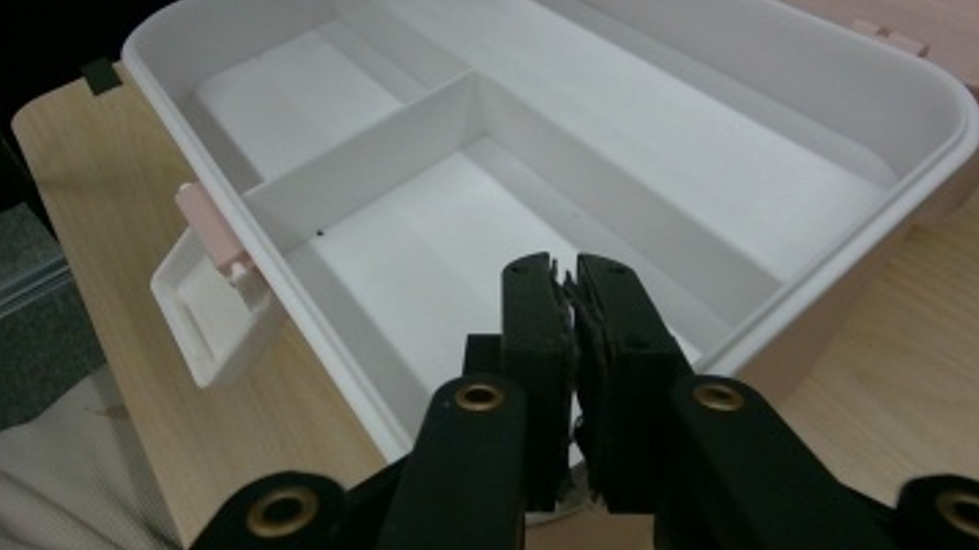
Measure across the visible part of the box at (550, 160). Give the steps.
Actual size ≈ 17.3 cm
Edge pixels: (231, 226), (952, 79)
Size in pixels = √((952 - 231)² + (226 - 79)²) = 736 px
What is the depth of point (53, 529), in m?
0.289
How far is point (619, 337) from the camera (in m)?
0.074
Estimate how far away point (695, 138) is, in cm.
17.4
